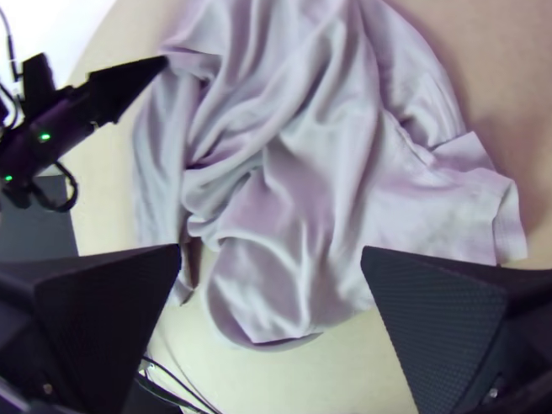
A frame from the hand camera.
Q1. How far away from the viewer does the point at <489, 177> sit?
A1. approximately 11.6 centimetres

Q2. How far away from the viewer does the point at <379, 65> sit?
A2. approximately 16.1 centimetres

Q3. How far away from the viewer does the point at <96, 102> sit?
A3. approximately 20.2 centimetres

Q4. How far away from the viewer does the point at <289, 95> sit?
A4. approximately 17.2 centimetres

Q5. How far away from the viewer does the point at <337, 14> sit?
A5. approximately 14.6 centimetres

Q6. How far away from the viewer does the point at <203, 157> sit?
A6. approximately 24.0 centimetres

